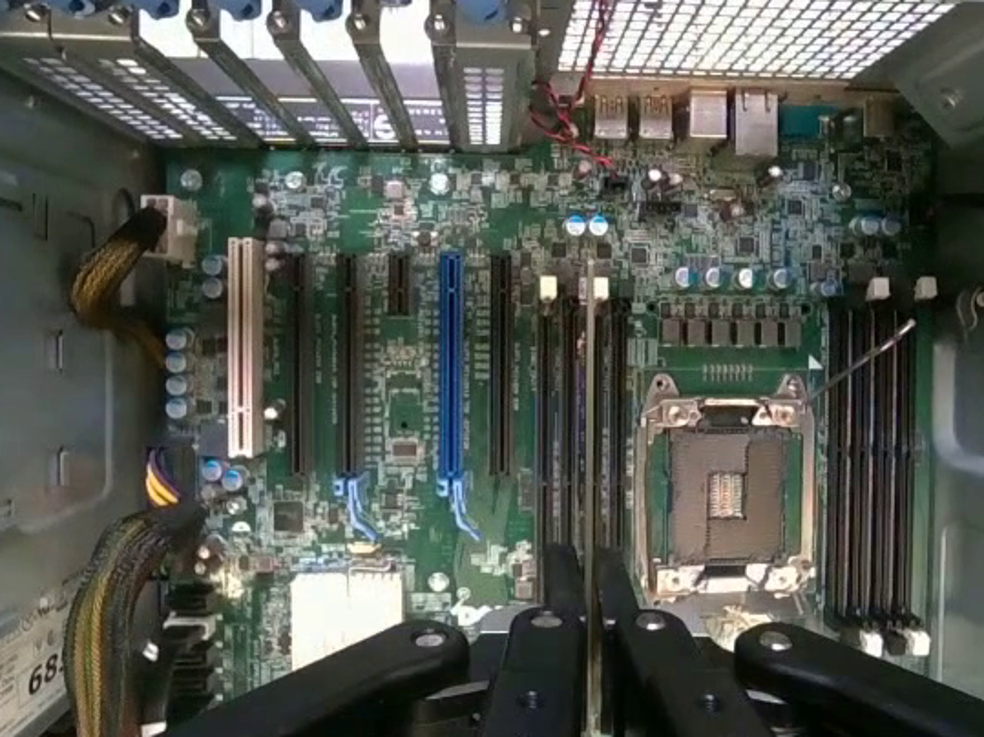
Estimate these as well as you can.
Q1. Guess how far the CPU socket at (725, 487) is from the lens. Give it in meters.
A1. From where the picture was taken, the CPU socket at (725, 487) is about 0.303 meters away.

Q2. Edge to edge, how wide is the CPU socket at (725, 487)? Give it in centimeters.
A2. Edge to edge, the CPU socket at (725, 487) spans 7.7 centimeters.

